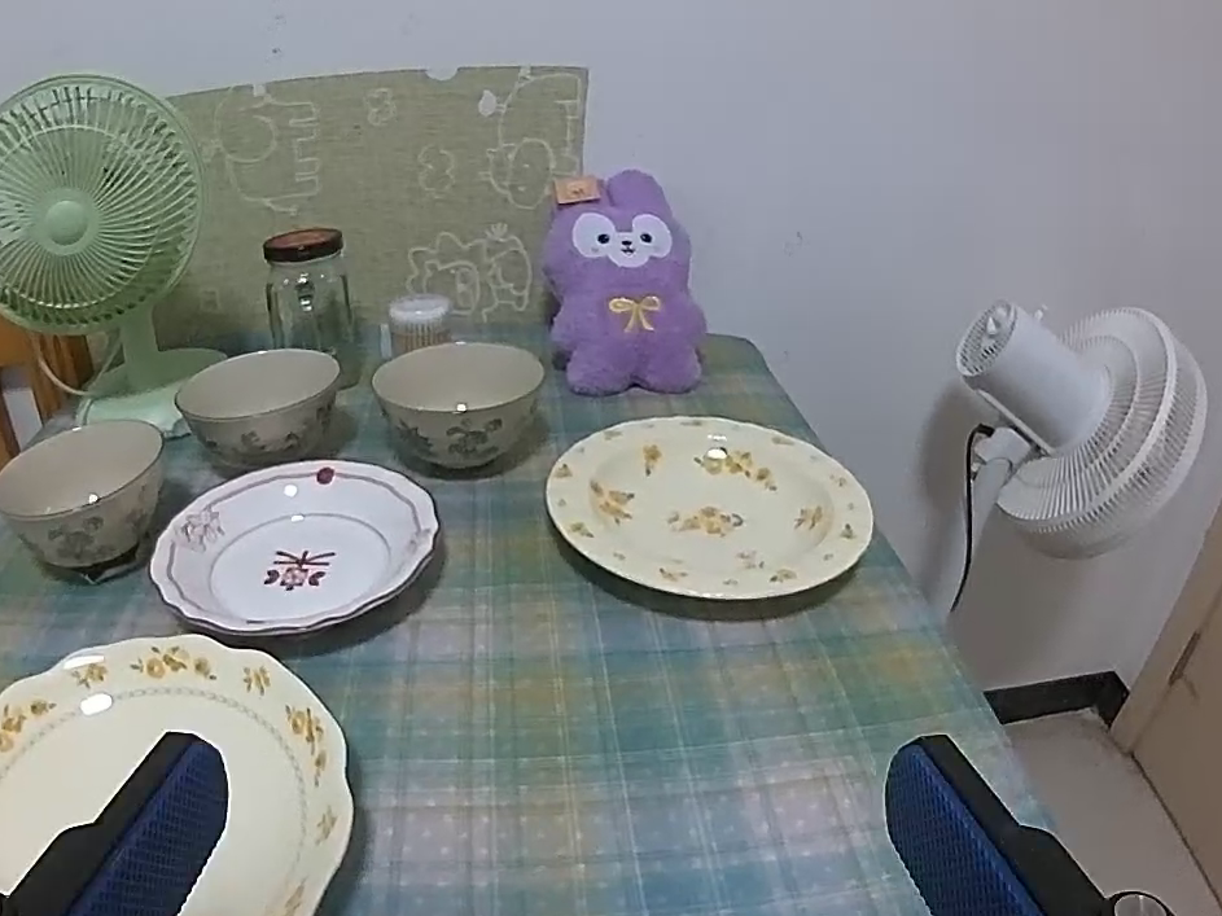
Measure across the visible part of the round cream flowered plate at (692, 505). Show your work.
Actual size ≈ 20.6 cm
Opposite edges: (548, 508), (870, 508)
Size in the image = 870 - 548 = 322 px
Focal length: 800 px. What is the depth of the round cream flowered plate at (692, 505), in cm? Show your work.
Depth = focal length × actual size / size in the image = 800 × 20.6 / 322 = 51.2 cm
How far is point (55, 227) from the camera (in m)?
0.485
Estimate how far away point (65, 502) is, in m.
0.479
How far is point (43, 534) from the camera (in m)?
0.413
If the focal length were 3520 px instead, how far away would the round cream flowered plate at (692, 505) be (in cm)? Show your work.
Depth = focal length × actual size / size in the image = 3520 × 20.6 / 322 = 225.2 cm
